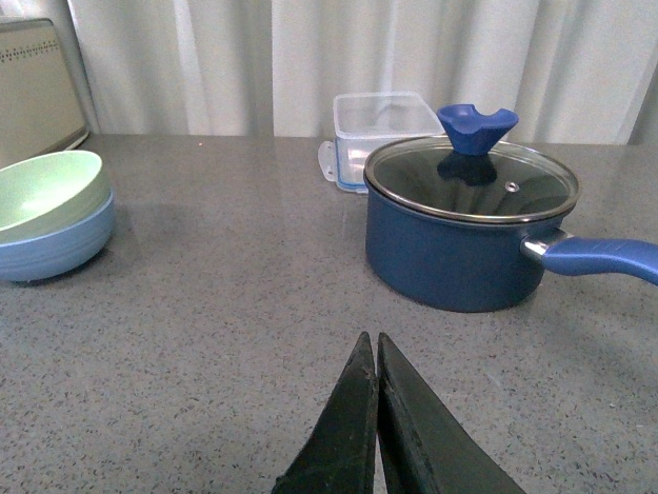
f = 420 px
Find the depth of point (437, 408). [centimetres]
It's roughly 7.3 cm from the lens.
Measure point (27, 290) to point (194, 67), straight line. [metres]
I'd say 0.434 m.
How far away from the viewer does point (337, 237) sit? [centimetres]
Roughly 42.2 cm.
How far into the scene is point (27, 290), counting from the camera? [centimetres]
It's about 35.2 cm away.
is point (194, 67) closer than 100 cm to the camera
yes
